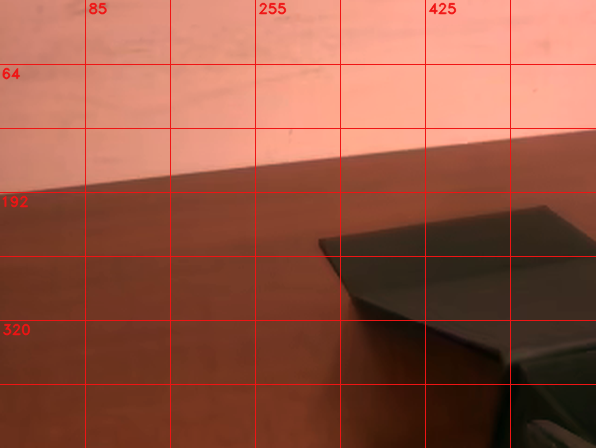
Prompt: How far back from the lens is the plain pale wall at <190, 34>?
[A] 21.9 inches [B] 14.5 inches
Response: [A]

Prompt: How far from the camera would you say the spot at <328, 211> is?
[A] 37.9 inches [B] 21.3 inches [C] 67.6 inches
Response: [B]

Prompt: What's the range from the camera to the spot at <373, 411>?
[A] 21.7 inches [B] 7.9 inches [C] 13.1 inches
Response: [C]

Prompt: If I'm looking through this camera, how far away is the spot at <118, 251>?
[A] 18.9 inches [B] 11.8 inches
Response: [A]

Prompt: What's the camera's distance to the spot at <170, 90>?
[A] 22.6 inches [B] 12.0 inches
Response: [A]

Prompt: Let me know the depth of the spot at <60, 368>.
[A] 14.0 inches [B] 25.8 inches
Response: [A]

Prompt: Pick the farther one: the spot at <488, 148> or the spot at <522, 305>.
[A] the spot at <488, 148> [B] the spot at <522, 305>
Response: [A]

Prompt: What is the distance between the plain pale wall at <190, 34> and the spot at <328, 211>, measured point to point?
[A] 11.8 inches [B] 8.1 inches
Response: [B]

